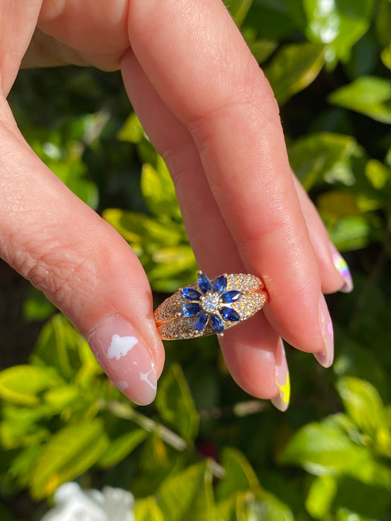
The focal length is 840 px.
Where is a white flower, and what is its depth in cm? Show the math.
Pixel: (90, 504)
Endpoints: (44, 515), (132, 504)
Size in pixels = √((132 − 44)² + (515 − 504)²) = 89 px
True size ≈ 3.4 cm
Distance = focal length × true size / size in pixels = 840 × 3.4 / 89 = 32.1 cm
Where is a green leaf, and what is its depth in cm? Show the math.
Pixel: (177, 403)
Endpoints: (170, 367), (189, 440)
Size in pixels = √((189 − 170)² + (440 − 367)²) = 75 px
True size ≈ 3.1 cm
Distance = focal length × true size / size in pixels = 840 × 3.1 / 75 = 34.7 cm
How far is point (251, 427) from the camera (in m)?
0.409
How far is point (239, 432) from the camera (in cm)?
41.3
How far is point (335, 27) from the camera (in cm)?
33.3
